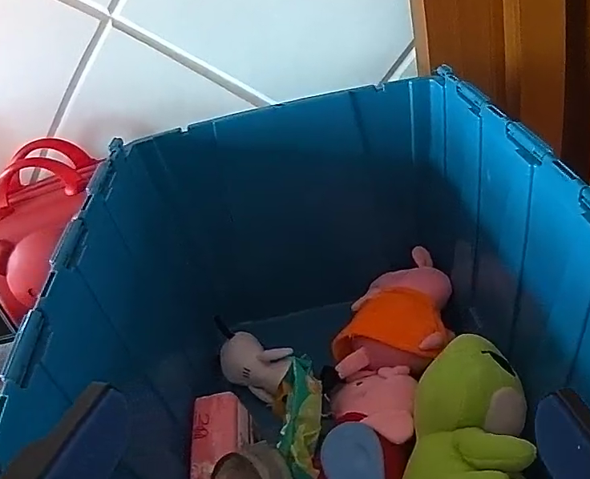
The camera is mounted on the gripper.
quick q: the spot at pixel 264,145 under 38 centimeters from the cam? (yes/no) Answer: No
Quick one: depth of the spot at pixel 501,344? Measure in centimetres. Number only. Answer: 46.0
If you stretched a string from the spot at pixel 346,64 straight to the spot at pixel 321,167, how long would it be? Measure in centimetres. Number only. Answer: 23.8
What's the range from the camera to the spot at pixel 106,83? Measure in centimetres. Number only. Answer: 69.8
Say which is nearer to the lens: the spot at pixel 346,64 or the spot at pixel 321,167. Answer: spot at pixel 321,167
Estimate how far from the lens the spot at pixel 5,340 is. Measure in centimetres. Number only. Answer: 76.4
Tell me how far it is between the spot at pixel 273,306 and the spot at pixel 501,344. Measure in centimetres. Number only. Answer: 32.8
